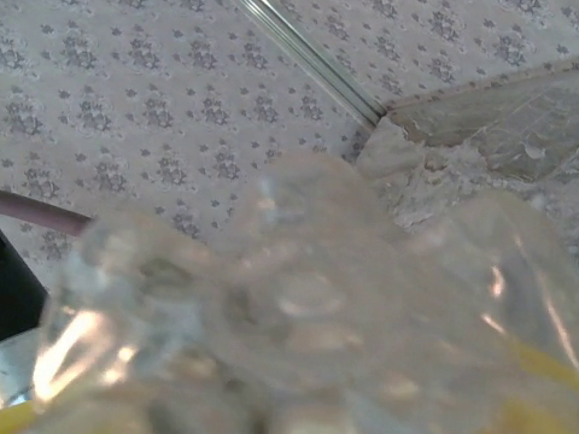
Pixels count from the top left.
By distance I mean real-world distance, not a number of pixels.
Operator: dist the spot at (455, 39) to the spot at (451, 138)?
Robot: Approximately 127mm
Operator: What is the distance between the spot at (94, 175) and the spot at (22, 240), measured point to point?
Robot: Approximately 125mm
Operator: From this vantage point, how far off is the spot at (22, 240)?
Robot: Approximately 631mm
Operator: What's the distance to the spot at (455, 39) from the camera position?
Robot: Approximately 592mm
